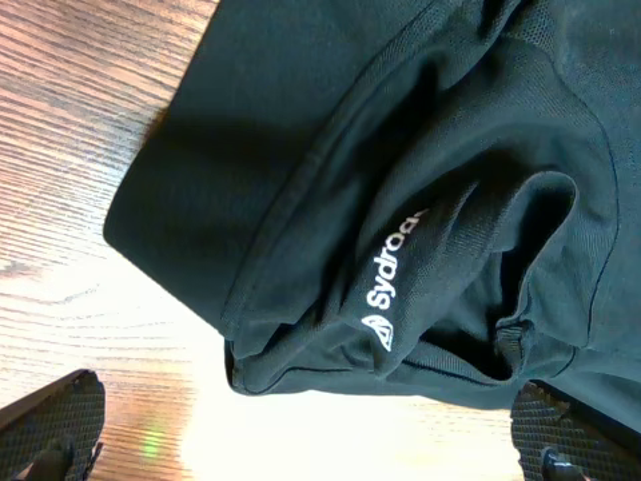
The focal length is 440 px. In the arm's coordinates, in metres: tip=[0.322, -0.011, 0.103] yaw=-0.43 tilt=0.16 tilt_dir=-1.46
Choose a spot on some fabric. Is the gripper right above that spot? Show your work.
Fabric: at (426, 198)
Where the gripper would land: (292, 207)
Gap right in the image ≈ 0.048 m
Gap up in the image ≈ 0.008 m
Image right, in the arm's axes = (cos(yaw), sin(yaw)) = (cos(-0.43), sin(-0.43)) = (0.909, -0.417)
Image up, in the arm's axes = (-sin(yaw), cos(yaw)) = (0.417, 0.909)
Move = gap right × image right + gap up × image up = 0.048 × (0.909, -0.417) + 0.008 × (0.417, 0.909) = (0.047, -0.013) m
Goal = tip + move = (0.322, -0.011) + (0.047, -0.013) = (0.369, -0.024) m
Length of the move = √(0.047² + (-0.013)²) = 0.049 m
Lined up (within 0.02 m)? 0.049 ≥ 0.02, so no
